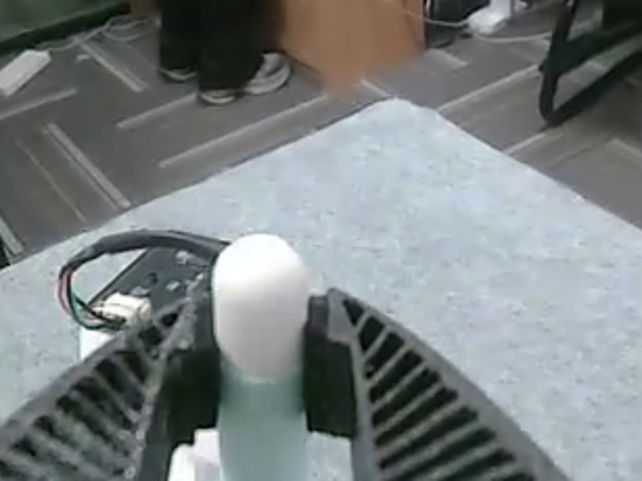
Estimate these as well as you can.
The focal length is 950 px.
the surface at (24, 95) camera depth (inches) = 82.5
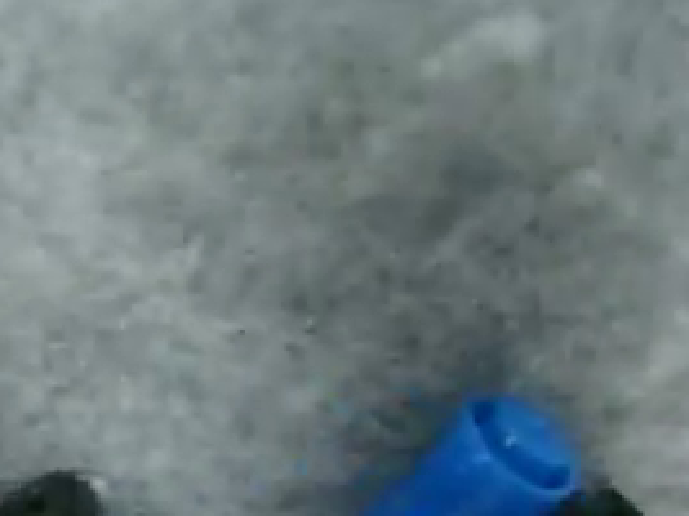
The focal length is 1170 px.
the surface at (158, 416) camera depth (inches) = 4.2
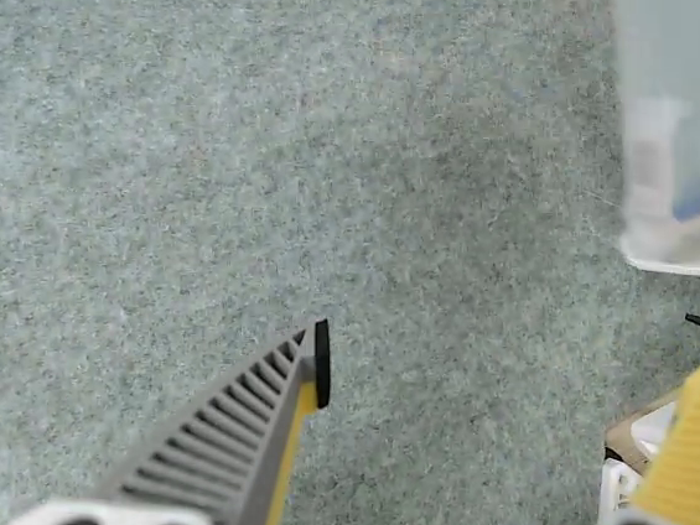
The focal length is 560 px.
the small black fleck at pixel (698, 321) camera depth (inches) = 12.8
